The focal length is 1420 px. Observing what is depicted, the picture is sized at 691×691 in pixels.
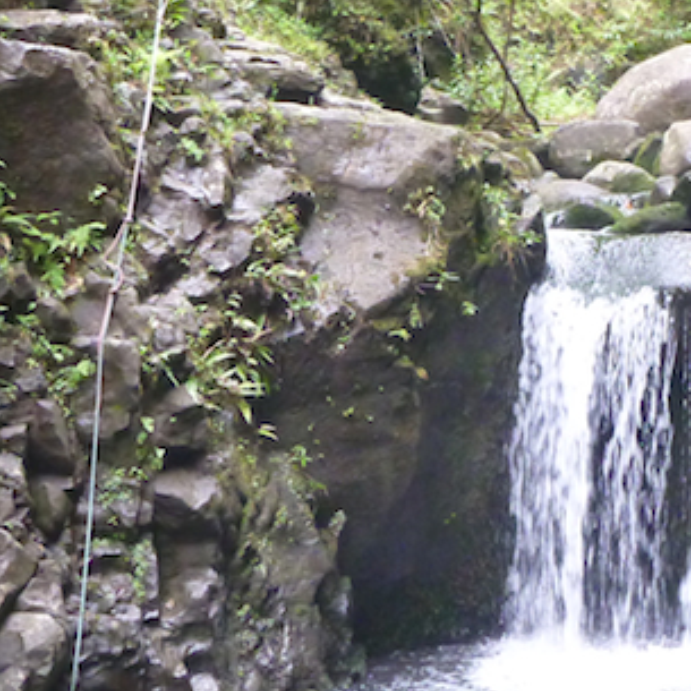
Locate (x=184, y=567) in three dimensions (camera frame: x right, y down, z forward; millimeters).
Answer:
(-912, 1273, 8229)

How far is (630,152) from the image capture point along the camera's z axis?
1570cm

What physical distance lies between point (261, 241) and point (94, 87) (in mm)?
1409

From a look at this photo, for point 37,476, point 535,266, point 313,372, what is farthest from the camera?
point 535,266

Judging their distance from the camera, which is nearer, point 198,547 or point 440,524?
point 198,547

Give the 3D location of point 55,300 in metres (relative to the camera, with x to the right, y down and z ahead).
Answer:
(-1.63, -0.25, 8.32)

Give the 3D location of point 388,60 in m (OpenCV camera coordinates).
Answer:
(0.43, -2.79, 14.12)

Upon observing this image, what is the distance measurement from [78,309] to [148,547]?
4.73ft

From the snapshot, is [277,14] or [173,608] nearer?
[173,608]

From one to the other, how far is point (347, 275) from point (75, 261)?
1.87m

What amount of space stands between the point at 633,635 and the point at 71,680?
471 centimetres

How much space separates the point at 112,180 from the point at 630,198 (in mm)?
6800

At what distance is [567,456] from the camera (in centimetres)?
1093

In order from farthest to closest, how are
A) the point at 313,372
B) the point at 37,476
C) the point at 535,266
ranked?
the point at 535,266 → the point at 313,372 → the point at 37,476

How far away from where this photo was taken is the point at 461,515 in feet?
34.9

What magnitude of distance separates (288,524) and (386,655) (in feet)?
5.91

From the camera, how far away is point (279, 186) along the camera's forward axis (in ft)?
31.7

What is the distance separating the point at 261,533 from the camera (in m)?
8.76

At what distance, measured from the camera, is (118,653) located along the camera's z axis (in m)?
7.74

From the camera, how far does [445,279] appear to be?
9932mm

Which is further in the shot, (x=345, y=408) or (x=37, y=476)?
(x=345, y=408)

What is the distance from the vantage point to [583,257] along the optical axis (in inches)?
469

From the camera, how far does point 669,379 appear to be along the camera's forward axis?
10.8m
